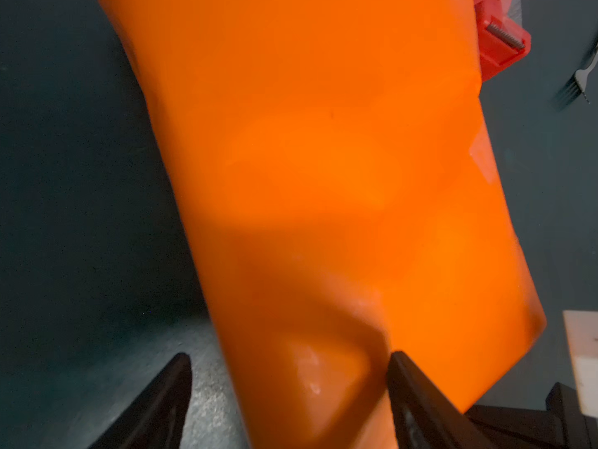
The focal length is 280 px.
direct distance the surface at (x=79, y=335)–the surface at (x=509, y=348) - 189 millimeters.
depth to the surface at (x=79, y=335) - 122 millimeters.
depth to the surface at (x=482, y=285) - 117 millimeters.
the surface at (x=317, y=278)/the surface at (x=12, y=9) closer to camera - The surface at (x=317, y=278).
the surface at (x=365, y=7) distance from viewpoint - 86 millimeters.
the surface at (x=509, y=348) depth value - 124 millimeters.
